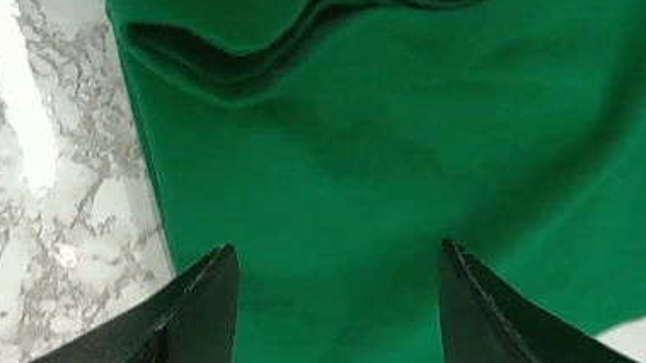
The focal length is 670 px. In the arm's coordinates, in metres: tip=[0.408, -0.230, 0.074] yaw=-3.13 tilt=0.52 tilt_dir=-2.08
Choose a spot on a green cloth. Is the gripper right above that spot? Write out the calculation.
Green cloth: pixel (428, 2)
Where the gripper would land: (288, 166)
Gap right in the picture ~ 0.033 m
Gap up in the picture ~ 0.049 m
Picture right, in the arm's axes = (cos(yaw), sin(yaw)) = (cos(-3.13), sin(-3.13)) = (-1.000, -0.012)
Picture up, in the arm's axes = (-sin(yaw), cos(yaw)) = (0.012, -1.000)
Move = gap right * picture right + gap up * picture up = 0.033 * (-1.000, -0.012) + 0.049 * (0.012, -1.000) = (-0.032, -0.049) m
Target = tip + move = (0.408, -0.230) + (-0.032, -0.049) = (0.376, -0.279) m
Distance to move = sqrt((-0.032)**2 + (-0.049)**2) = 0.059 m
Lined up (within 0.02 m)? 0.059 >= 0.02, so no
